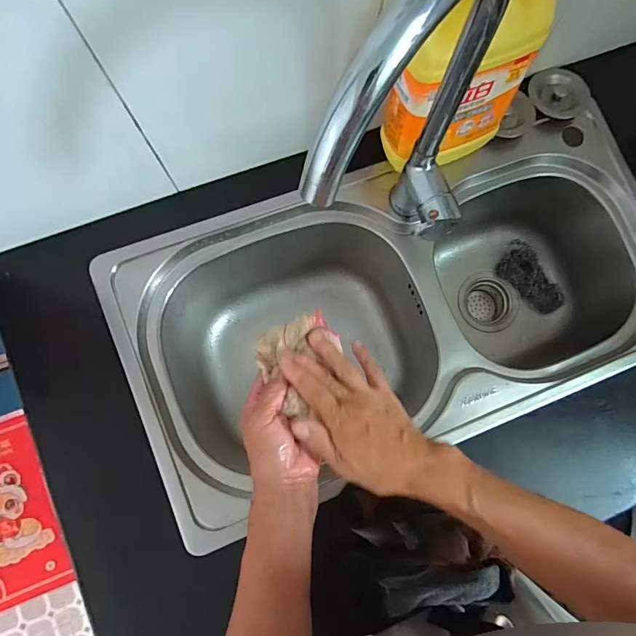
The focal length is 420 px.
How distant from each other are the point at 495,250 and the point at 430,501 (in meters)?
0.521

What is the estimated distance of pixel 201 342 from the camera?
2.181ft

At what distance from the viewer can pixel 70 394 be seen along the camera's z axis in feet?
1.638

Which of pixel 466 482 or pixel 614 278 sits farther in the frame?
pixel 614 278

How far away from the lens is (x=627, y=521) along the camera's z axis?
41.34 inches

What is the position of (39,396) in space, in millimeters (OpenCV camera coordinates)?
(-318, 94, 495)

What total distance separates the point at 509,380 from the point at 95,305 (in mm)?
518

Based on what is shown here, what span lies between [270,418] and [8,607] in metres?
1.269

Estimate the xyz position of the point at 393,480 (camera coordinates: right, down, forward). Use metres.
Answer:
(0.066, 0.142, 0.345)

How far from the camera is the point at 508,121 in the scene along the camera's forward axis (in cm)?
58.7

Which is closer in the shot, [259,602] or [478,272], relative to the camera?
[259,602]

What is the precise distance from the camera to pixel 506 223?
0.746 metres

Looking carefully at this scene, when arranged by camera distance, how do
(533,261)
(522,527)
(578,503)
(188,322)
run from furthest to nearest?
1. (533,261)
2. (188,322)
3. (578,503)
4. (522,527)

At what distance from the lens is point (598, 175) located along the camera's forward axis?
552mm

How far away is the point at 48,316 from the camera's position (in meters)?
0.508

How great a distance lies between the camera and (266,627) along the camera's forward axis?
32.0cm

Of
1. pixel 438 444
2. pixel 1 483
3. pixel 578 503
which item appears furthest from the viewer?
pixel 1 483

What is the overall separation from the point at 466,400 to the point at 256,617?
1.073ft

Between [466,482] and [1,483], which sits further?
[1,483]

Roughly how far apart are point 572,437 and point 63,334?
2.081ft

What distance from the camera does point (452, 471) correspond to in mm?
341

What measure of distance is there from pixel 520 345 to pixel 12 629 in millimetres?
1436

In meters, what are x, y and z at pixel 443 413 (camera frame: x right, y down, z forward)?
(0.158, 0.122, 0.503)
